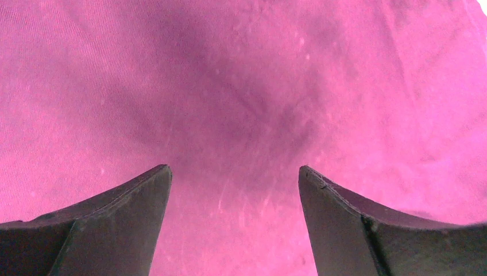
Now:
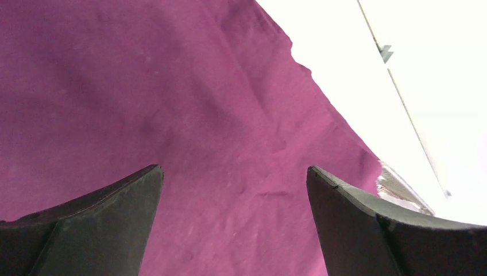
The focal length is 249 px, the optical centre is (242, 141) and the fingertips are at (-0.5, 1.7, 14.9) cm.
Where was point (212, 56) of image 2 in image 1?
[375, 41]
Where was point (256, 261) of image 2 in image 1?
out of view
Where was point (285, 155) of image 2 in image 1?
[436, 168]
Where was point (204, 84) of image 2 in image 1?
[357, 73]
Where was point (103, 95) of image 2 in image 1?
[250, 78]
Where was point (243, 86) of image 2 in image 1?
[401, 77]
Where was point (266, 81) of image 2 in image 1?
[431, 72]
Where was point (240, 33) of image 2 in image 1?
[414, 11]
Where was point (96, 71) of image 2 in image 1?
[249, 52]
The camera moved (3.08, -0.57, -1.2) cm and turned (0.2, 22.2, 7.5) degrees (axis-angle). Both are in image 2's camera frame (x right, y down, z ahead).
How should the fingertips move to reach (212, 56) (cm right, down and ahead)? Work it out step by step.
In image 1: (375, 41)
Lens distortion: small
Corrected for the turn = (375, 41) rotated by (-0.2, -22.2, -7.5) degrees = (256, 44)
Parallax in x = 256 − 212 = 44 px
Pixels from centre = 256 − 242 = 14 px
Depth = (focal length × move right − pixels from centre × move ahead) ÷ parallax = (249 × 3.08 − 14 × (-1.2)) ÷ 44 = (766.92 − (-16.8)) ÷ 44 = 783.72 ÷ 44 = 17.8 cm
Right of the camera = (x − centre x) × depth ÷ focal length = (212 − 242) × 17.8 ÷ 249 = -2.1 cm
Down from the camera = (y − centre y) × depth ÷ focal length = (56 − 141) × 17.8 ÷ 249 = -6.1 cm
From the fingertips = (right, down, depth) − fingertips = (-2.1, -6.1, 17.8) − (-0.5, 1.7, 14.9) = (-1.6, -7.8, 2.9) cm
If I closed now, would that point be between the fingertips? no
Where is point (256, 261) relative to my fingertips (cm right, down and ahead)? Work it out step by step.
In image 1: out of view, so can't triangulate
Estimated depth ≈ 27.6 cm
Right of the camera ≈ 1.7 cm
Down from the camera ≈ 13.4 cm
From the fingertips = (right, down, depth) − fingertips = (1.7, 13.4, 27.6) − (-0.5, 1.7, 14.9) = (2.2, 11.7, 12.7) cm
If I closed now, would that point be between the fingertips? no
